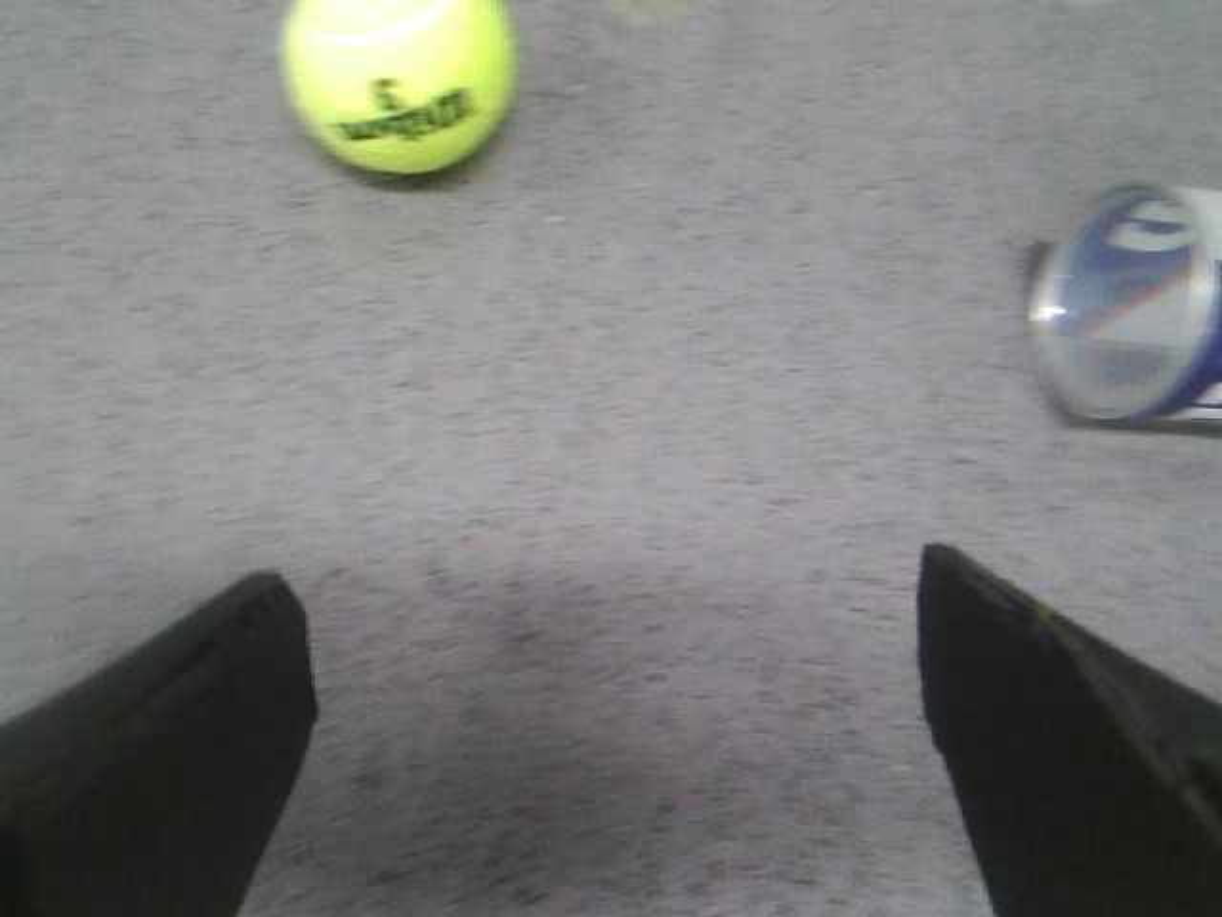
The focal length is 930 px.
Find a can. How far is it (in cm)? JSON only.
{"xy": [1127, 297], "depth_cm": 30.6}
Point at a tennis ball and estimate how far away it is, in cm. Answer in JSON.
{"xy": [401, 85], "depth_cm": 27.1}
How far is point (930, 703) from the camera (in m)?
0.113
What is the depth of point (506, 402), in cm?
29.0
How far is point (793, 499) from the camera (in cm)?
29.3
